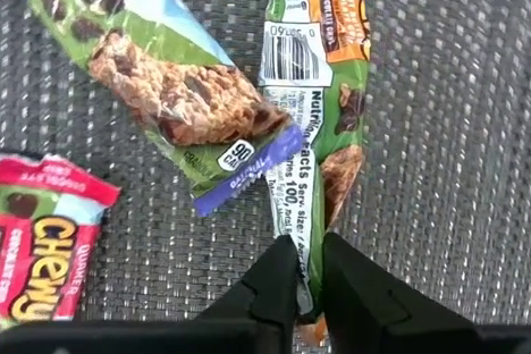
[request] Turn this picture upside down. Is the red bar @ (9,253) then on the left or right of the orange-green granola bar @ (317,116)?
[reply] right
[request] If the gripper swept sideways toward the red bar @ (9,253), which of its sides, left or right, would the gripper reach first, as seen from the camera?
[reply] right
[request] From this camera angle, which side of the purple-edged bar @ (167,89) should you avoid searching to find the orange-green granola bar @ (317,116): left or right?
[reply] left
[request] If this photo were flipped upside down, would the orange-green granola bar @ (317,116) appear above the red bar @ (9,253)?
[reply] no
[request] If the arm jogs its gripper a bit to the right in the camera image, does that move it toward or away from the purple-edged bar @ (167,89)?
[reply] away from
